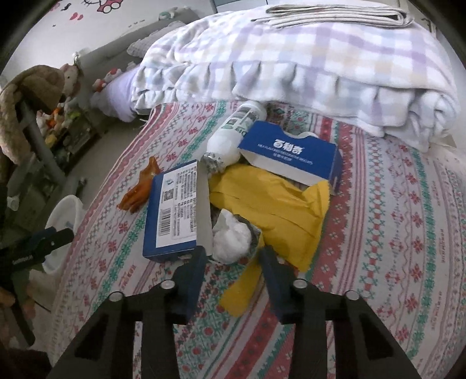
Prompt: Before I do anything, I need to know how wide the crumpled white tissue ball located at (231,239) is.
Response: 3.2 cm

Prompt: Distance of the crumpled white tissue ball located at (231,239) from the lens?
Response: 12.3 cm

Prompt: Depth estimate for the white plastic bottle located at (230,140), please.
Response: 16.7 cm

